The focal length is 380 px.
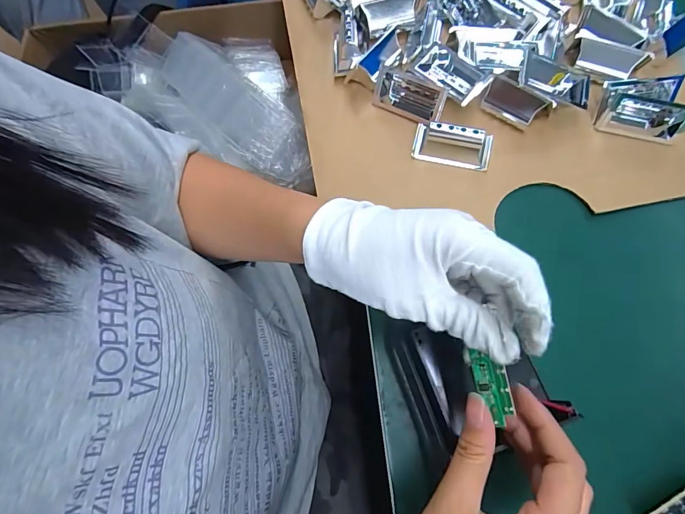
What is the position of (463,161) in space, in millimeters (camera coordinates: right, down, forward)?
(105, -83, 327)

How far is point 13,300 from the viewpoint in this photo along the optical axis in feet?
0.56

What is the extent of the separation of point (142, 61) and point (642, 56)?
2.661 feet

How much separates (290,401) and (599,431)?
0.26 m

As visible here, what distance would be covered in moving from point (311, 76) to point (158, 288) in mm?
259

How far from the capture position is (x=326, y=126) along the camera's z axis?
36.2cm

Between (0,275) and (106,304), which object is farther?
(106,304)

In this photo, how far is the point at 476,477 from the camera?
0.19 meters

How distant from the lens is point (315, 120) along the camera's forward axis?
1.198ft

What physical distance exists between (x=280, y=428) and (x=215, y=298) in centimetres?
14.1

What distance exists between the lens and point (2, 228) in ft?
0.56

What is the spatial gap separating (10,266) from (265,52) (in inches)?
28.16

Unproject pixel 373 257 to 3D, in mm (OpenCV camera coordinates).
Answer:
(17, 1, 209)

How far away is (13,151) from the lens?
0.17 metres

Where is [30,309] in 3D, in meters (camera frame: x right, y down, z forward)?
(-0.134, 0.023, 0.173)

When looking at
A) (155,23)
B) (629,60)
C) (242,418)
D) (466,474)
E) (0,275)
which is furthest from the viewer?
(155,23)

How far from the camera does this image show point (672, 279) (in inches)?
11.38

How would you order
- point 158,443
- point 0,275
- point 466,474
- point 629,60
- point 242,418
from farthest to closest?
point 629,60
point 242,418
point 158,443
point 466,474
point 0,275

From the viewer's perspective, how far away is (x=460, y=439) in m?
0.20

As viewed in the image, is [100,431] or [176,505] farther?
[176,505]

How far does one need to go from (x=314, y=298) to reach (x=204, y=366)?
0.737 ft

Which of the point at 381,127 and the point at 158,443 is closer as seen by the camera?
the point at 158,443

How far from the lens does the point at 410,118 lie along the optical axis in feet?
1.15
